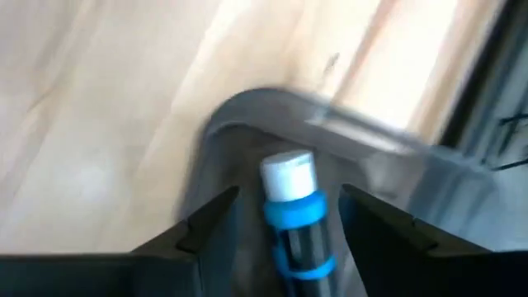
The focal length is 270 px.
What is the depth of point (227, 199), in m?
0.089
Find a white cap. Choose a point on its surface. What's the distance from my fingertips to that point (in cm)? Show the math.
Where the fingertips would meet: at (295, 194), depth ≈ 10.9 cm
White cap: at (286, 168), depth ≈ 13.7 cm
Ahead = object depth − fingertip depth = 13.7 − 10.9 = 2.8 cm
Right of the fingertips ≈ -0.2 cm
Down from the fingertips ≈ -0.8 cm
Straight-line distance = √(ahead² + right² + down²) = √(2.8² + (-0.2)² + (-0.8)²) = 2.9 cm
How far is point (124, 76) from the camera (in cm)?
14.2
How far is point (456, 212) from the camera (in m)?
0.211
